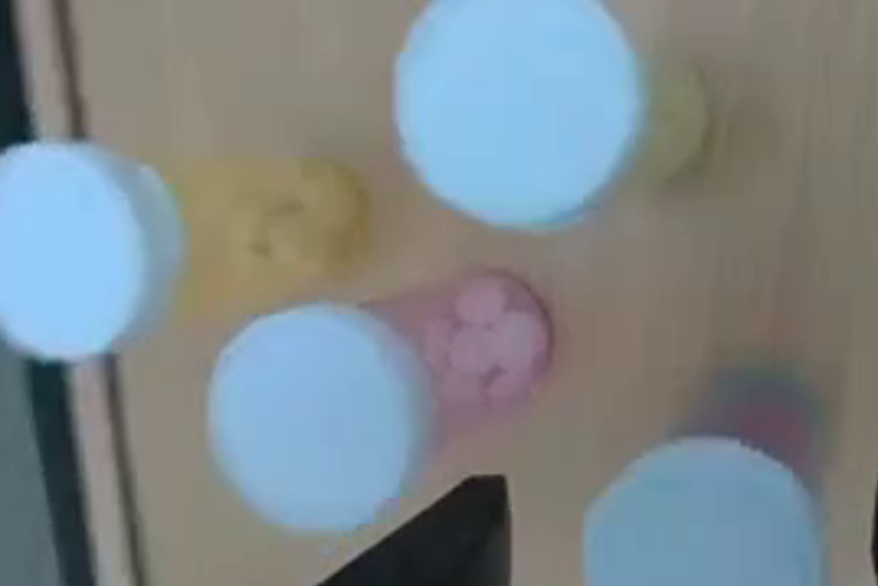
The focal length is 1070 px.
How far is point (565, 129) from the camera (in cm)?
10.7
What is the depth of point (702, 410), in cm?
17.3
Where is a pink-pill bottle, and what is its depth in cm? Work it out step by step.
Position in the image: (355, 387)
Edges: (365, 306), (403, 492)
Apparent size = sqrt((403 - 365)**2 + (492 - 306)**2) = 190 px
Physical size ~ 2.1 cm
Depth = focal length * physical size / apparent size = 1070 * 2.1 / 190 = 11.8 cm
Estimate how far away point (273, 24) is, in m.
0.18
